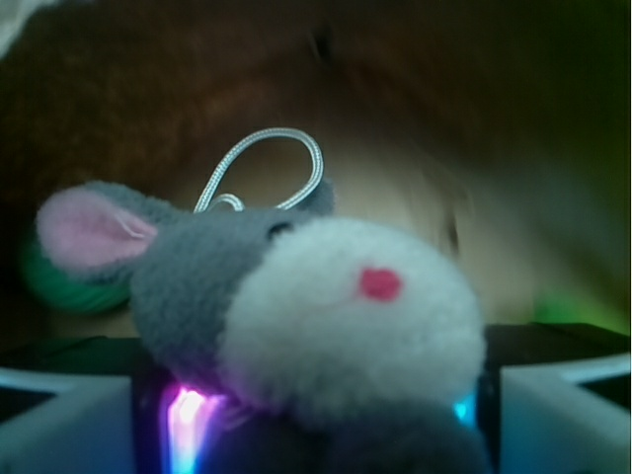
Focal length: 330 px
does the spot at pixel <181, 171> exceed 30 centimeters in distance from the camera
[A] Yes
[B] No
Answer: [B] No
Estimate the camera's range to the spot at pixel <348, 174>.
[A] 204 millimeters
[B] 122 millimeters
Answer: [B] 122 millimeters
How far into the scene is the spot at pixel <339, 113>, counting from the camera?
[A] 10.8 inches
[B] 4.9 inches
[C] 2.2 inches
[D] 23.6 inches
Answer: [B] 4.9 inches
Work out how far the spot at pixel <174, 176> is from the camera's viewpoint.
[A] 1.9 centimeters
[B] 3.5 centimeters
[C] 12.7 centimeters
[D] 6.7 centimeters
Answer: [C] 12.7 centimeters
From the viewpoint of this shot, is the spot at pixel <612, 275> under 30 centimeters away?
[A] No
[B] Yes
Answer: [B] Yes
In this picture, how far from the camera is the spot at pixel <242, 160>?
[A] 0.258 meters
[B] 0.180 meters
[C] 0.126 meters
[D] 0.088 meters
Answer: [C] 0.126 meters
